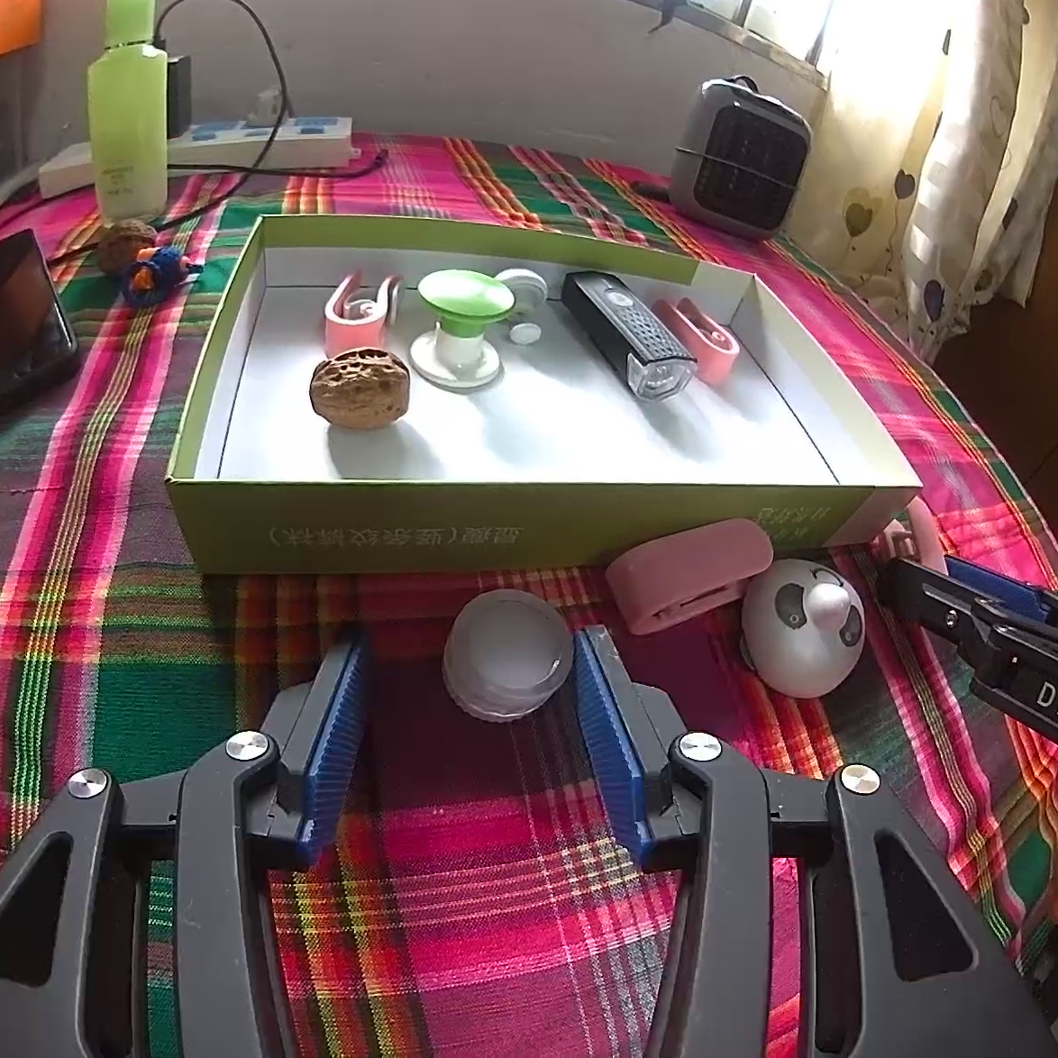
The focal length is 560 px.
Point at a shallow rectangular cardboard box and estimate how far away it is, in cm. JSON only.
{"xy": [524, 506], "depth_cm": 12.5}
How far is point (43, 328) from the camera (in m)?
0.169
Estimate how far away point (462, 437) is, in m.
0.177
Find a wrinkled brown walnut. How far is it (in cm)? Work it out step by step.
Position in the image: (359, 388)
Edges: (309, 388), (408, 388)
Span in the image = 408 − 309 = 99 px
Actual span ≈ 2.9 cm
Depth = focal length × actual span ÷ span in the image = 560 × 2.9 ÷ 99 = 16.4 cm
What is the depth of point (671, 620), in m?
0.140
